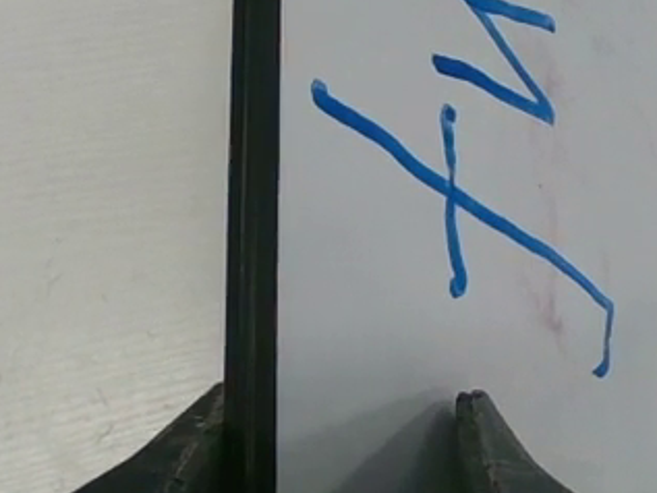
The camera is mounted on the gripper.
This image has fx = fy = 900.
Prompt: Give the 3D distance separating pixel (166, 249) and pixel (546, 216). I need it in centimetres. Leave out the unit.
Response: 18.7

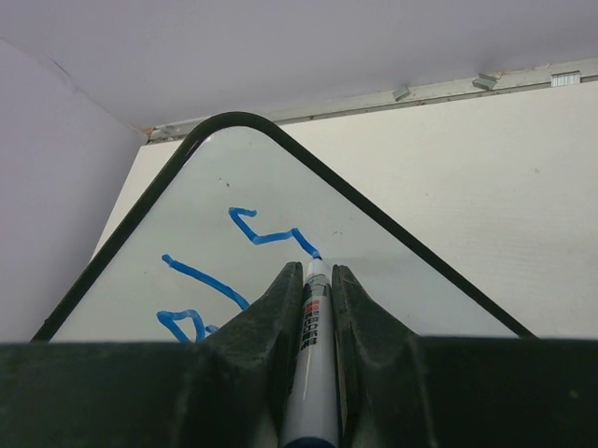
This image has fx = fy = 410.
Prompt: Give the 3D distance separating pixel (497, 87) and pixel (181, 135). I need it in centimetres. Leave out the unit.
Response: 51.7

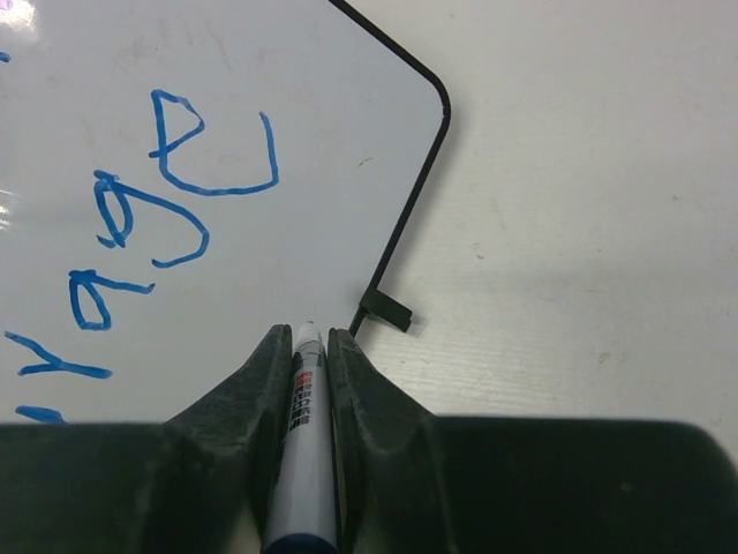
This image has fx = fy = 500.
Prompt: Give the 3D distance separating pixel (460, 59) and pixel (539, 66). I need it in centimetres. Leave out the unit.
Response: 5.3

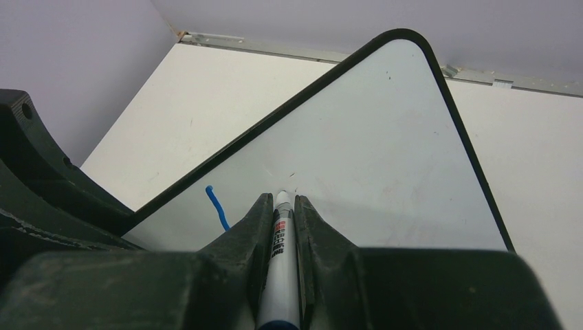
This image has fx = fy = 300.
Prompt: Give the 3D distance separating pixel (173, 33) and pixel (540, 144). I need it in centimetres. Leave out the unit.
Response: 78.3

